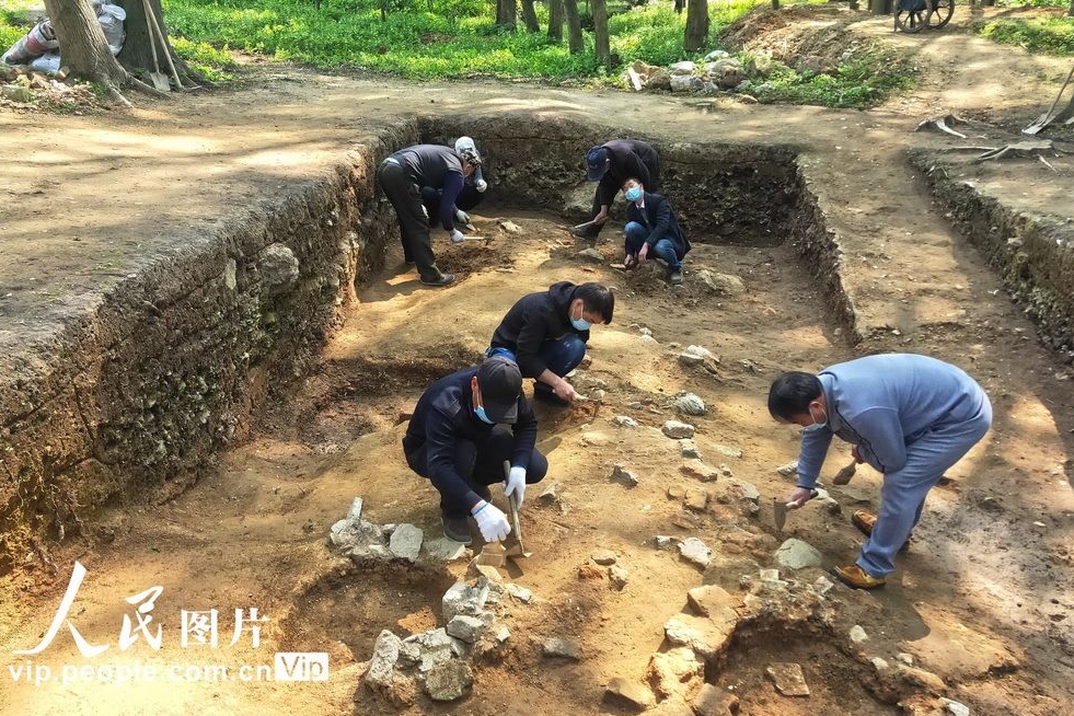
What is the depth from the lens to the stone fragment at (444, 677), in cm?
288.5
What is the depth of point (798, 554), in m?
3.656
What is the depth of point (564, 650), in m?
3.037
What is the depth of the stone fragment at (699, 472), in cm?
419.1
